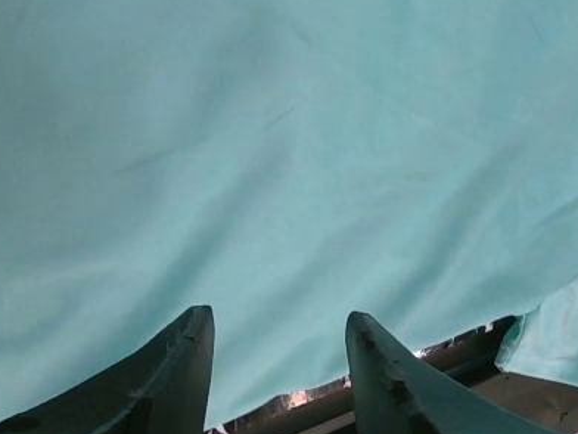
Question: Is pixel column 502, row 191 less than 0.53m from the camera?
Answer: Yep

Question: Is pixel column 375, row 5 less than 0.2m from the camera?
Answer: Nope

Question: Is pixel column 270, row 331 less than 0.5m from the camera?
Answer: Yep

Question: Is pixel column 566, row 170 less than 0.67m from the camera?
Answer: Yep

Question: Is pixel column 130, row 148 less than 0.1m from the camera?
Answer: Nope

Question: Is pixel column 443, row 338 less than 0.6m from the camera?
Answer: Yep

